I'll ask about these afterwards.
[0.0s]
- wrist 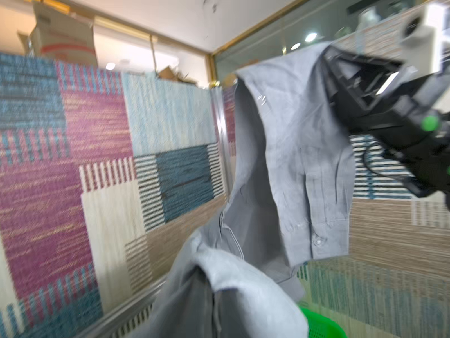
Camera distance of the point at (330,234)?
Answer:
It's about 9.1 in away.
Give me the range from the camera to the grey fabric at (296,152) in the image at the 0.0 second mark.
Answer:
That's 9.0 in.
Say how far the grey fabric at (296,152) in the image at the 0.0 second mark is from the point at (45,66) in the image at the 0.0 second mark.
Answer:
19.9 in or so.
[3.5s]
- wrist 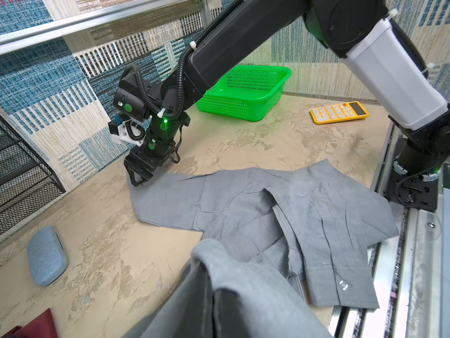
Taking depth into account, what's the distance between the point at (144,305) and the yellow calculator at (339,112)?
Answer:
About 27.0 in.
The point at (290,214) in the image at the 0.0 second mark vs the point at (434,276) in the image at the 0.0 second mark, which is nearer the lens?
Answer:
the point at (290,214) in the image at the 0.0 second mark
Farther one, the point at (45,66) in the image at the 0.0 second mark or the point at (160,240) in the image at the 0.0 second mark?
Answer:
I'd go with the point at (160,240) in the image at the 0.0 second mark.
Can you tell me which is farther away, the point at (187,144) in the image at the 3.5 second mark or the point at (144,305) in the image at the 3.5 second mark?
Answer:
The point at (187,144) in the image at the 3.5 second mark is more distant.
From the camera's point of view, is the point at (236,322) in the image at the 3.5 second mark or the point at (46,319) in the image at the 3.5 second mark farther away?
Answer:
The point at (46,319) in the image at the 3.5 second mark sits farther back.
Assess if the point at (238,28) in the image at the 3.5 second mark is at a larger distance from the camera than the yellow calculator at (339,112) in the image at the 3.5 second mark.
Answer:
no
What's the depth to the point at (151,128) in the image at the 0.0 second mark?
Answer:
About 22.0 in from the camera.
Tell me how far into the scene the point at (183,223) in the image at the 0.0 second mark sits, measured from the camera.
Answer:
Somewhere near 26.2 in.
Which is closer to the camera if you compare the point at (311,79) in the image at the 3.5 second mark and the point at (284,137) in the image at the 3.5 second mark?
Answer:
Pretty sure it's the point at (284,137) in the image at the 3.5 second mark.
